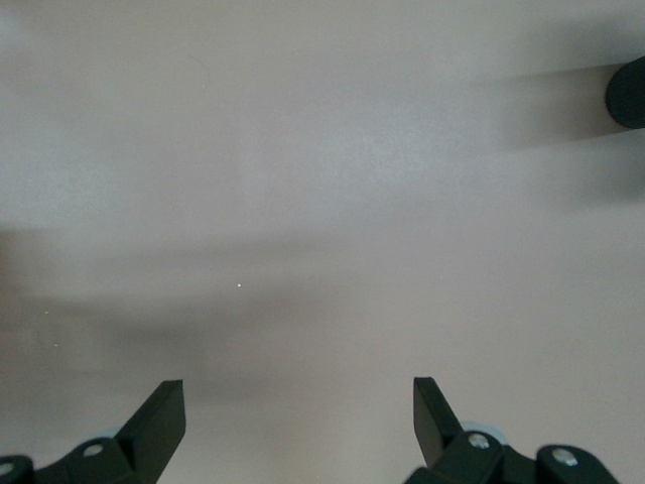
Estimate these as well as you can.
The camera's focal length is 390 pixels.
Need depth of the spot at column 191, row 350 from the camera. A rough figure will do.

Approx. 62 cm.

the depth at the spot at column 327, row 98? A rough figure will do.

Approx. 57 cm.

I need to know: is the spot at column 50, row 179 over 100 cm from the camera?

No.

Compute the norm of the vector from the spot at column 103, row 171 to the spot at column 327, row 98. A rough figure will do.

Approx. 35 cm.

depth of the spot at column 358, row 416
A rough figure will do.

Approx. 63 cm.

What is the distance between the camera and the spot at column 103, row 171? A rough figure will do.

Approx. 58 cm.

